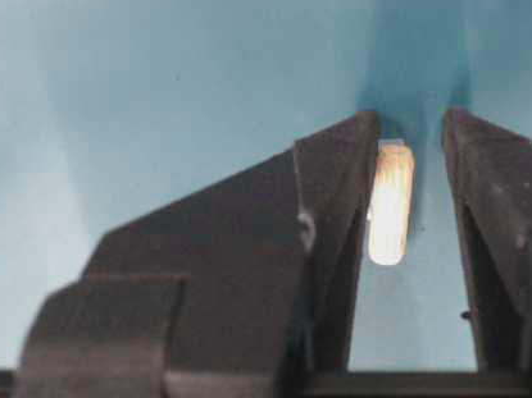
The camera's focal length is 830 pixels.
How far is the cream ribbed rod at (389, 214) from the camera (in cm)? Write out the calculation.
True span ≈ 2.4 cm
Endpoints: (382, 263), (401, 138)
Span in pixels = √((401 − 382)² + (263 − 138)²) = 126 px
Distance = focal length × true span ÷ span in pixels = 830 × 2.4 ÷ 126 = 15.8 cm
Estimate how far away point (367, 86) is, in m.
0.161
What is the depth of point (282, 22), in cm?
15.8
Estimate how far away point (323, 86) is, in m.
0.162
